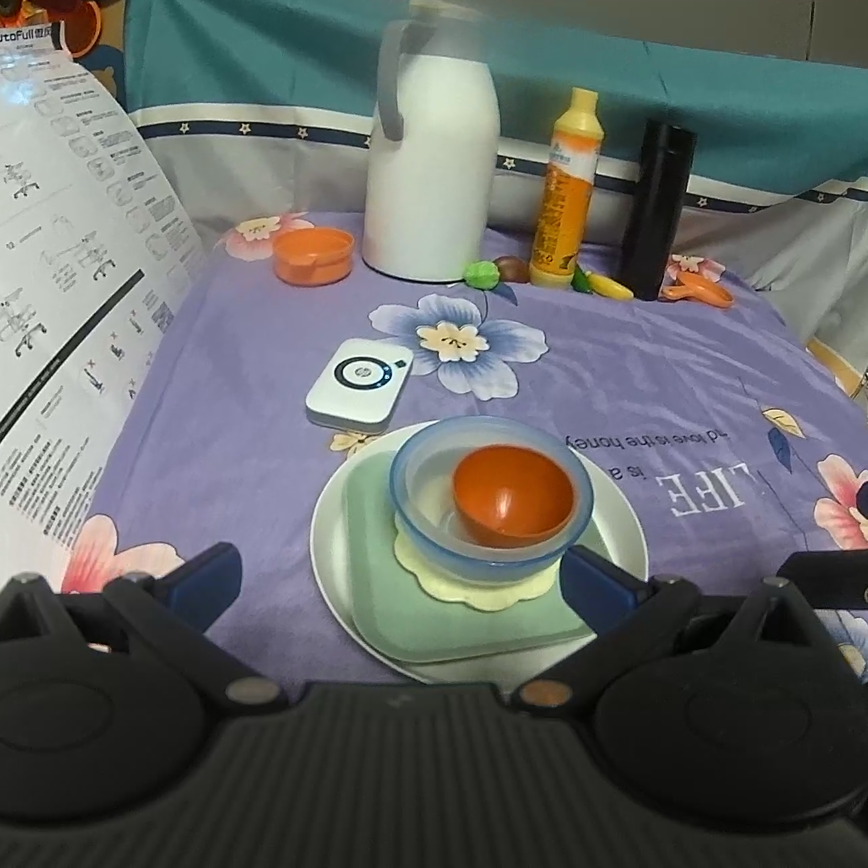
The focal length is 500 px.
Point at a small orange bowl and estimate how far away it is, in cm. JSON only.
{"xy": [512, 494], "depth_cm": 26.9}
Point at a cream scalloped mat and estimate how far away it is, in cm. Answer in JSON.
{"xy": [461, 590], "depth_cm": 23.8}
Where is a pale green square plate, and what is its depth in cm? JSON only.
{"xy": [373, 593], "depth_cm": 24.5}
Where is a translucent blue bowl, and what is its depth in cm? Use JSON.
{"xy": [427, 493], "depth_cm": 24.7}
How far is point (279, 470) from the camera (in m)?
0.320
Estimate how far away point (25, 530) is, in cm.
25.5
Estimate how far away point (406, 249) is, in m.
0.524
